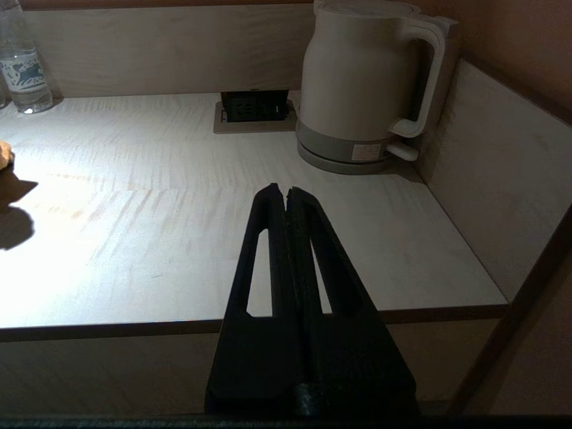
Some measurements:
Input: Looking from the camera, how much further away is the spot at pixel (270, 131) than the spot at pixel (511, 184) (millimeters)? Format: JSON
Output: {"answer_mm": 255}
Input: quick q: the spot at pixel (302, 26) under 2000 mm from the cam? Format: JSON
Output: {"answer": true}
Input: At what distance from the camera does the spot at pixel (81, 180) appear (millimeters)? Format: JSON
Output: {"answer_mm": 485}
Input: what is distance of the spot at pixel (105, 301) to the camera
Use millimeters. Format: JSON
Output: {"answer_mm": 336}
